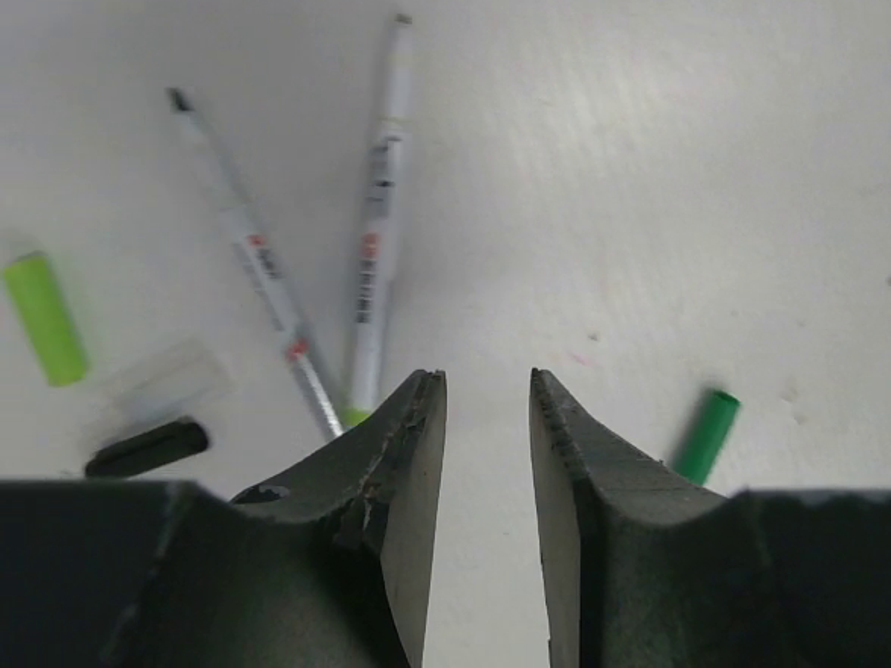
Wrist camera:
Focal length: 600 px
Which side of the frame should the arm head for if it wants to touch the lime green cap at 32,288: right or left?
Left.
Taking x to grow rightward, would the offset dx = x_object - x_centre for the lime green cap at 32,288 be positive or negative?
Negative.
